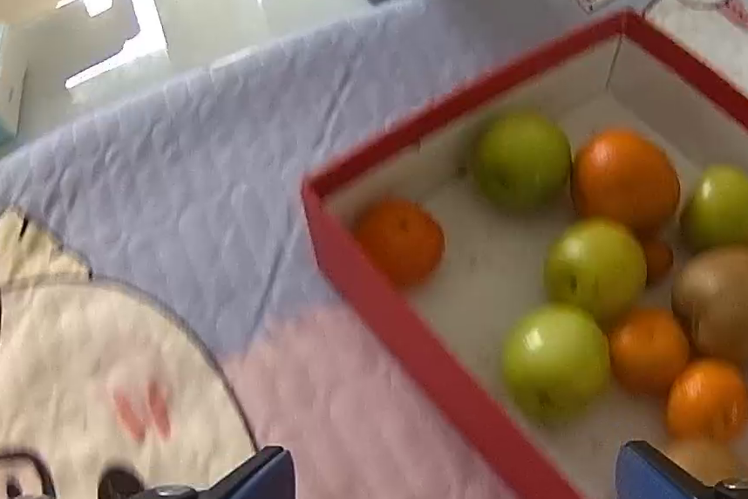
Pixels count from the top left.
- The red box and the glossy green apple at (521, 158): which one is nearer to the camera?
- The glossy green apple
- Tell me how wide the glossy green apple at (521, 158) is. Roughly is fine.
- 5 centimetres
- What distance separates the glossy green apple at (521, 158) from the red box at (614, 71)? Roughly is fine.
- 12 centimetres
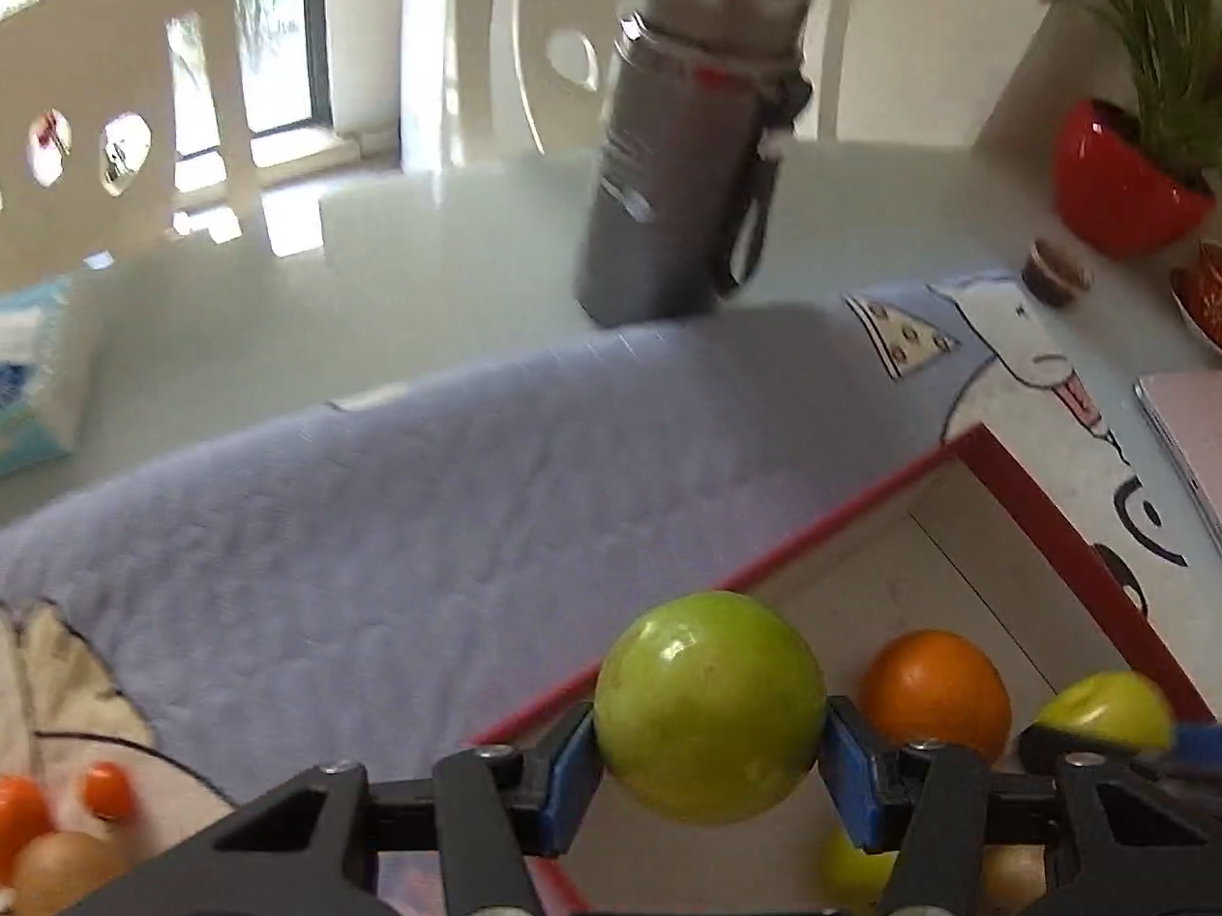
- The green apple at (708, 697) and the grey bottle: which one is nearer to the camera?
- The green apple
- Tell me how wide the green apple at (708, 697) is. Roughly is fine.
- 4 centimetres
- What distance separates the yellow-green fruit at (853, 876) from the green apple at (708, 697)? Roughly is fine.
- 12 centimetres
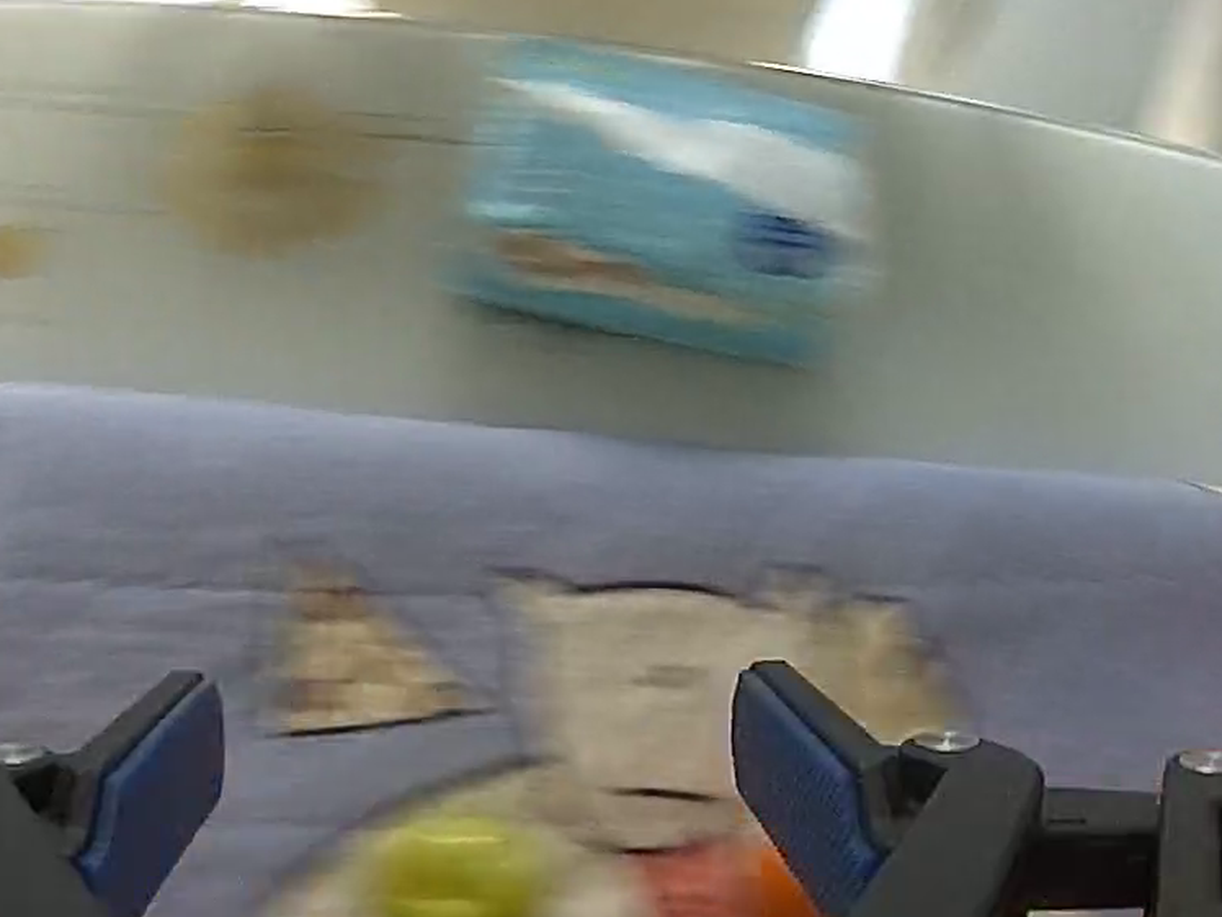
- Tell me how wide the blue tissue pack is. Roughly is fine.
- 13 centimetres
